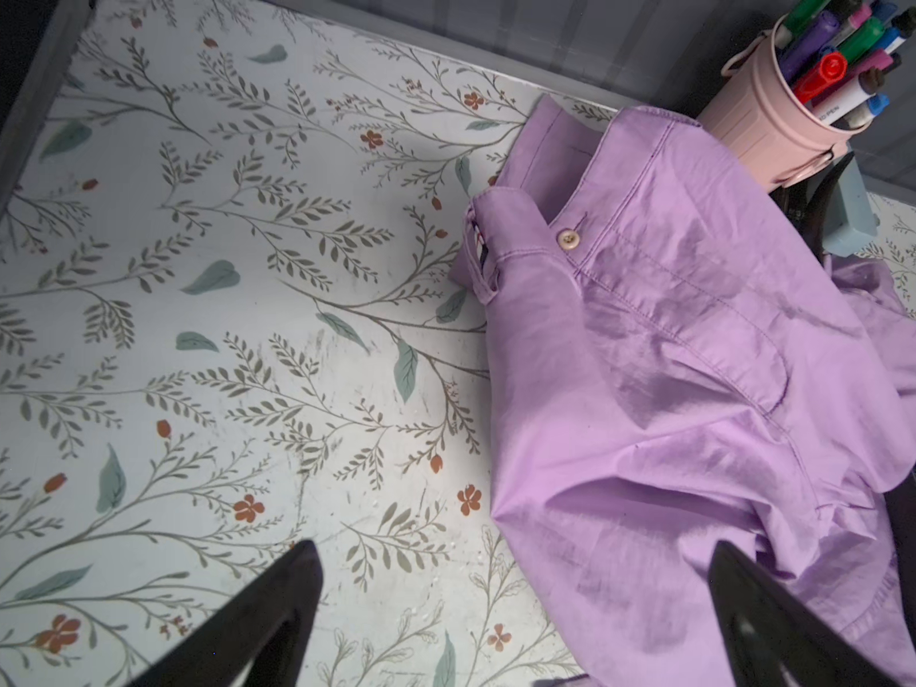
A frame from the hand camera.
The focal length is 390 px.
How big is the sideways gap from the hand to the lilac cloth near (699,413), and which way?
0.102 metres right.
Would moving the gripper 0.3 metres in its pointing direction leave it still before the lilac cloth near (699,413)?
No.
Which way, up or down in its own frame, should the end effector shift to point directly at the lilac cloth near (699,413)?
Down.
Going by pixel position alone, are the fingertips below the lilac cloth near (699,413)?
Yes.
